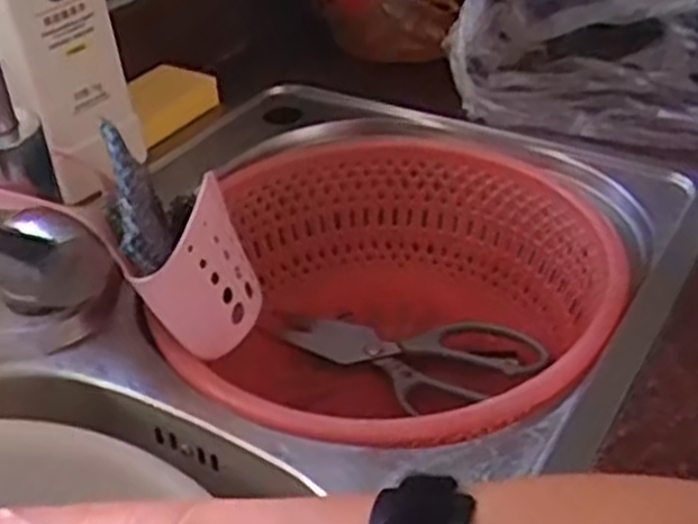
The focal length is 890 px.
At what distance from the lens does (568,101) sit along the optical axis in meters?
0.718

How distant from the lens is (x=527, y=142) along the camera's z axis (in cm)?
69.7

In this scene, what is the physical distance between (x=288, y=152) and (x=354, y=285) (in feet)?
0.418

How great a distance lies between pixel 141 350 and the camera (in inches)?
20.73

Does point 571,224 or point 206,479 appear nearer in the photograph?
point 206,479

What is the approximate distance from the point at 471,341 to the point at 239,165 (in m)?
0.220

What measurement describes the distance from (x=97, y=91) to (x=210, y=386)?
238 mm

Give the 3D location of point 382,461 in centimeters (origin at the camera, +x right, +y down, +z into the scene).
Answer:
(1.7, 10.1, 45.0)

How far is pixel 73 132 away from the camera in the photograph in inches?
23.62

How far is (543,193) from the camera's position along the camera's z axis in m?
0.663

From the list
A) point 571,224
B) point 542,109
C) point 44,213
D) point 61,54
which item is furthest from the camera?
point 542,109

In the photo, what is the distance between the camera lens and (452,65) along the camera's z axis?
28.26 inches

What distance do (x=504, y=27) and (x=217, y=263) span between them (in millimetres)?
385

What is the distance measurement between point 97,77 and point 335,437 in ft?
1.014

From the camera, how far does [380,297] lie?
0.739 m

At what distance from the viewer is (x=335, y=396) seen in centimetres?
63.3

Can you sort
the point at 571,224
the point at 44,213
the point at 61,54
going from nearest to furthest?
the point at 44,213 → the point at 61,54 → the point at 571,224

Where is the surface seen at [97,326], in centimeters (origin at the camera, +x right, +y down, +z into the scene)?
(-15.8, 4.0, 55.3)

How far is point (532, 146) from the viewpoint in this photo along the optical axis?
69.3 cm

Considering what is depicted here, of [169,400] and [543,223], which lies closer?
[169,400]

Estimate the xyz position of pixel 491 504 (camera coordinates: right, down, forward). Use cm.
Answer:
(5.4, 9.1, 33.4)

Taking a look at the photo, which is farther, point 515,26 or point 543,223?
point 515,26

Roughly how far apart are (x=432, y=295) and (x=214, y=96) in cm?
25.0
